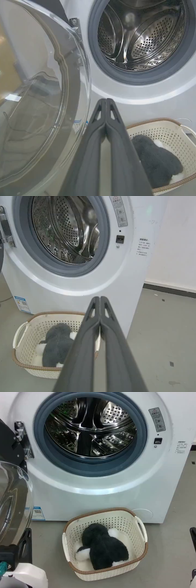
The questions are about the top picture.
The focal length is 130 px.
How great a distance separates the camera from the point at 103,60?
0.442m

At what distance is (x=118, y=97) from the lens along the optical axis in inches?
20.71

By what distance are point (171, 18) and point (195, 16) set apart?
367mm

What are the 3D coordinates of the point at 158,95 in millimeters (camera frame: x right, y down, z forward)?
(235, -9, 500)

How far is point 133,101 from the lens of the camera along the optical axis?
523 millimetres

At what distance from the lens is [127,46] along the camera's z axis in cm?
76.4

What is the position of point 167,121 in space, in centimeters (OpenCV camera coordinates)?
(29.3, 10.1, 54.2)

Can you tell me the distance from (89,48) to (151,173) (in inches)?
18.02

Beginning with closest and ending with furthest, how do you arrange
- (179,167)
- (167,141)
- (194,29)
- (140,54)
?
(194,29) < (179,167) < (167,141) < (140,54)

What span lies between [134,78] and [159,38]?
1.316 feet

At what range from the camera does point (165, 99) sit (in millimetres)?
492

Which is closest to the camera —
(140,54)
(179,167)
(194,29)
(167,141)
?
(194,29)

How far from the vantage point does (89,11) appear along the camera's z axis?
1.173 ft

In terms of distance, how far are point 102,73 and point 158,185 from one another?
1.367 feet

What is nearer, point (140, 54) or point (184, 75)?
point (184, 75)

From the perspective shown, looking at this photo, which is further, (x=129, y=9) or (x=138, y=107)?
(x=129, y=9)

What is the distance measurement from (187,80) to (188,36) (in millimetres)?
155

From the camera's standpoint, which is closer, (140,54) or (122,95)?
(122,95)

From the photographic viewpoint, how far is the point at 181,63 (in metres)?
0.416

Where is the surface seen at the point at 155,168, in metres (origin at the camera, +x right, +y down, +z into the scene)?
(0.190, 0.236, 0.432)

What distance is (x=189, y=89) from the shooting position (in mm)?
453

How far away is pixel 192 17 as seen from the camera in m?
0.338

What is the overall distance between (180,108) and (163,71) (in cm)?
18.5
